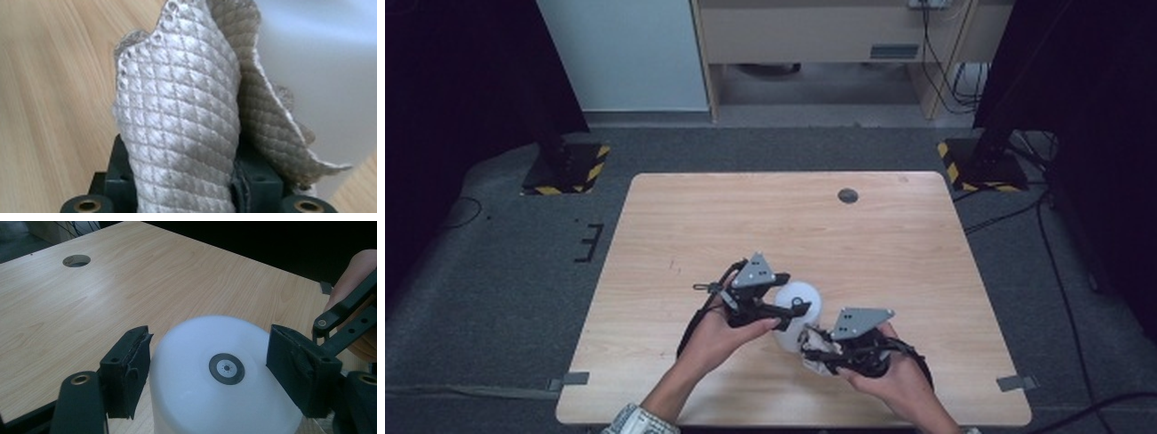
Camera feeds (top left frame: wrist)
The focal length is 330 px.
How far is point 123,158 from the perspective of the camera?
8.7 cm

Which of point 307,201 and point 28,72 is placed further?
point 28,72

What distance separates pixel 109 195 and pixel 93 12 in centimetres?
23.9

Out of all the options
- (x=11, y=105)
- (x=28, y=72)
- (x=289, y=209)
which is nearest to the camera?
(x=289, y=209)

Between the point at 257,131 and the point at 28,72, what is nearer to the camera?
the point at 257,131

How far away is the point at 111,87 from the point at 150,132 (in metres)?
0.163

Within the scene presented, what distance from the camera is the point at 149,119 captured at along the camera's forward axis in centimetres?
7.2

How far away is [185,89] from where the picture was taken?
0.072m

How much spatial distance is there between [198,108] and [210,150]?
0.010 metres

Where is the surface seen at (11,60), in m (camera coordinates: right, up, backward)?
(-0.138, 0.036, -0.242)

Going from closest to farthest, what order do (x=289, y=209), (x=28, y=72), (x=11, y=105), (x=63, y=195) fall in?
(x=289, y=209) → (x=63, y=195) → (x=11, y=105) → (x=28, y=72)

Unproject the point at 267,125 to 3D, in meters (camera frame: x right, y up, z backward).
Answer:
(0.020, -0.005, -0.088)

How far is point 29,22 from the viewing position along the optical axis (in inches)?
10.75

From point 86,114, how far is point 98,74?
38 millimetres

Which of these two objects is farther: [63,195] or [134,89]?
[63,195]

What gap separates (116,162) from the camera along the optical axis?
0.277 feet

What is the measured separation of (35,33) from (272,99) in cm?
24.0

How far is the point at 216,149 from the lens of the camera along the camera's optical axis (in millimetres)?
76

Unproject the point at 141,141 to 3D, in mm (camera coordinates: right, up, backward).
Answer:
(-11, -8, -73)

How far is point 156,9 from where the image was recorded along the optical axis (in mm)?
286

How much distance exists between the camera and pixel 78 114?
0.212 m

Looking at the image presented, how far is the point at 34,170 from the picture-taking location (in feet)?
0.603

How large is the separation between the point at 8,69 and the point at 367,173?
24.9cm
